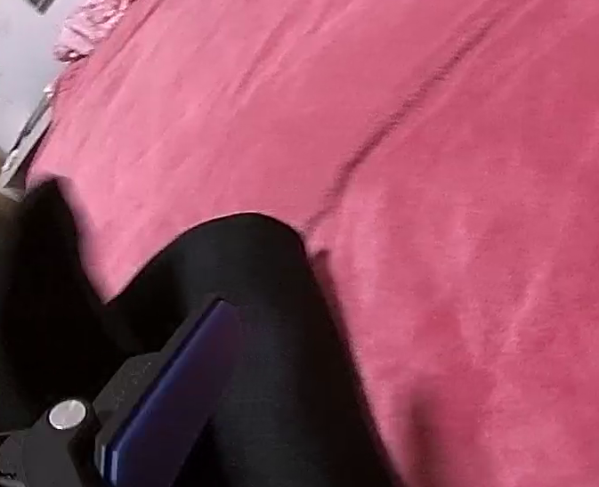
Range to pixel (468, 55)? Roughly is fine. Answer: The camera is 9 inches from pixel (468, 55).
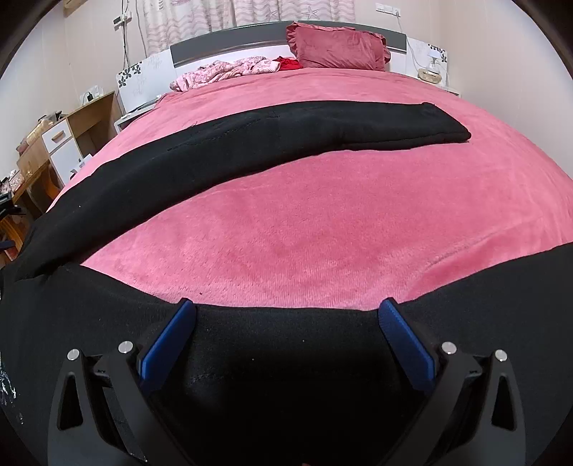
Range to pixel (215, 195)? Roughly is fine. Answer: The camera is 7 inches from pixel (215, 195).
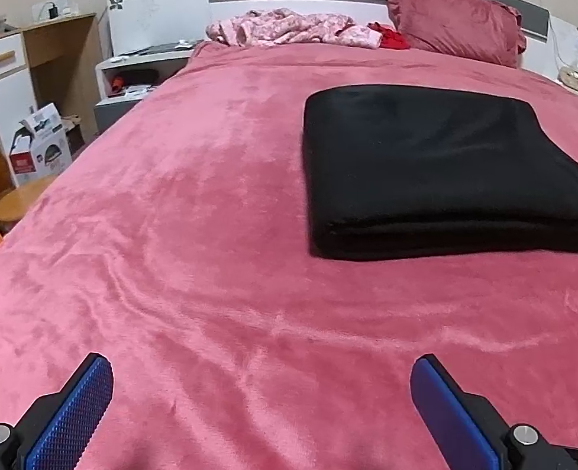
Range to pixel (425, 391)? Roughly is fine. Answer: The camera is 4 inches from pixel (425, 391).
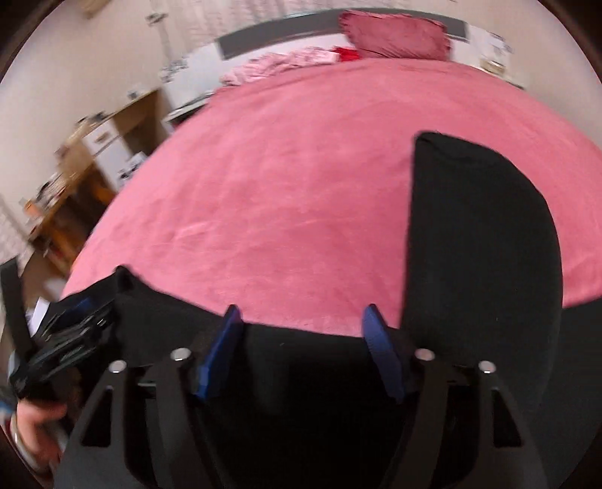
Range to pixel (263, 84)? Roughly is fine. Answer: The camera is 29 inches from pixel (263, 84).
